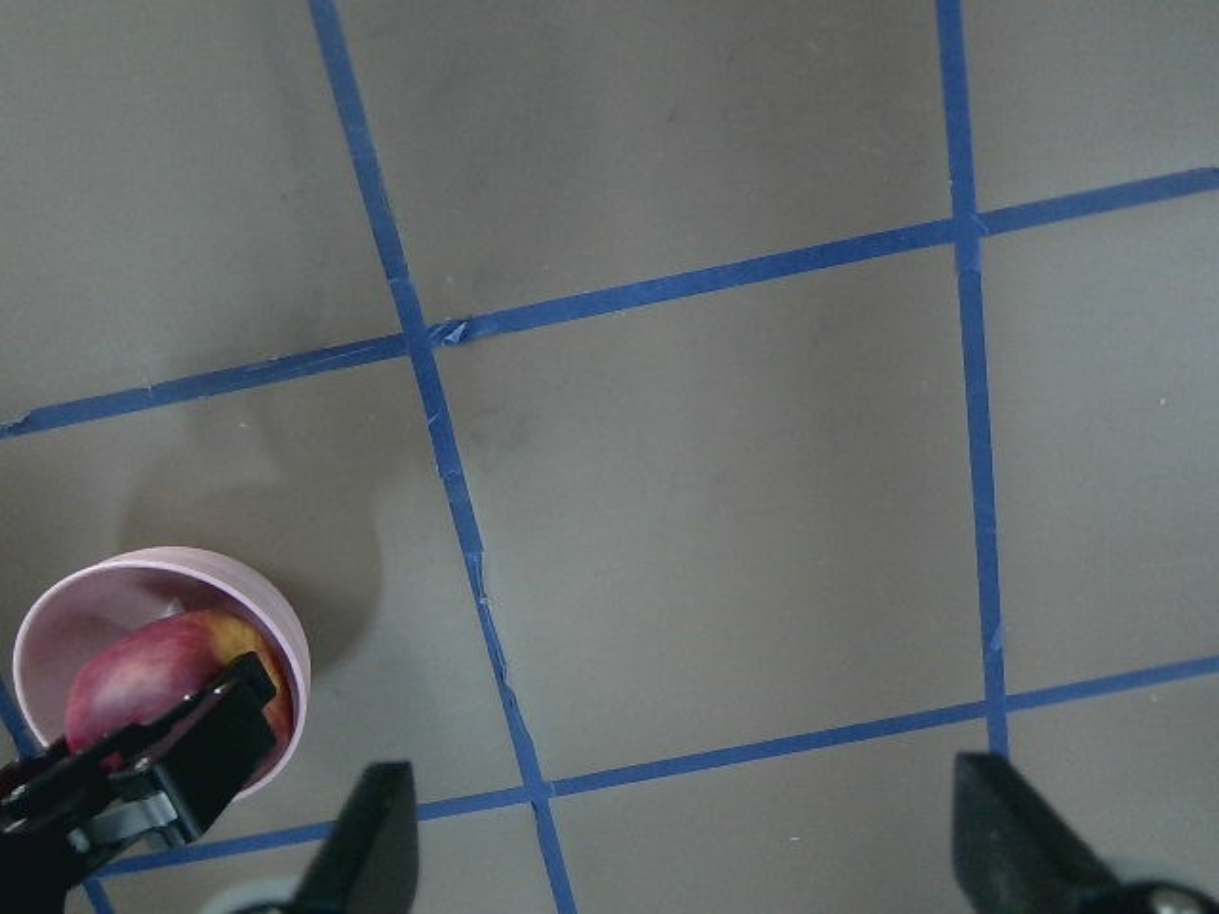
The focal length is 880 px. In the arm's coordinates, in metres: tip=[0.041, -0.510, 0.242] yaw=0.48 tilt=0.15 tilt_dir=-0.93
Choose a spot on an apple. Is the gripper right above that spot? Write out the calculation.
Apple: pixel (143, 688)
Going straight down, the gripper lands at: (629, 457)
Gap right in the picture ~ -0.187 m
Gap up in the picture ~ -0.065 m
Picture right, in the arm's axes = (cos(yaw), sin(yaw)) = (cos(0.48), sin(0.48)) = (0.887, 0.462)
Picture up, in the arm's axes = (-sin(yaw), cos(yaw)) = (-0.462, 0.887)
Move = gap right * picture right + gap up * picture up = -0.187 * (0.887, 0.462) + (-0.065) * (-0.462, 0.887) = (-0.136, -0.144) m
Target = tip + move = (0.041, -0.510) + (-0.136, -0.144) = (-0.095, -0.654) m
Distance to move = sqrt((-0.136)**2 + (-0.144)**2) = 0.198 m
Lined up (within 0.02 m)? 0.198 >= 0.02, so no
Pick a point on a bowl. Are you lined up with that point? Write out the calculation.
Bowl: pixel (115, 581)
Going straight down, the gripper lands at: (629, 457)
Gap right in the picture ~ -0.217 m
Gap up in the picture ~ -0.039 m
Picture right, in the arm's axes = (cos(yaw), sin(yaw)) = (cos(0.48), sin(0.48)) = (0.887, 0.462)
Picture up, in the arm's axes = (-sin(yaw), cos(yaw)) = (-0.462, 0.887)
Move = gap right * picture right + gap up * picture up = -0.217 * (0.887, 0.462) + (-0.039) * (-0.462, 0.887) = (-0.174, -0.135) m
Target = tip + move = (0.041, -0.510) + (-0.174, -0.135) = (-0.133, -0.645) m
Distance to move = sqrt((-0.174)**2 + (-0.135)**2) = 0.220 m
Lined up (within 0.02 m)? 0.220 >= 0.02, so no
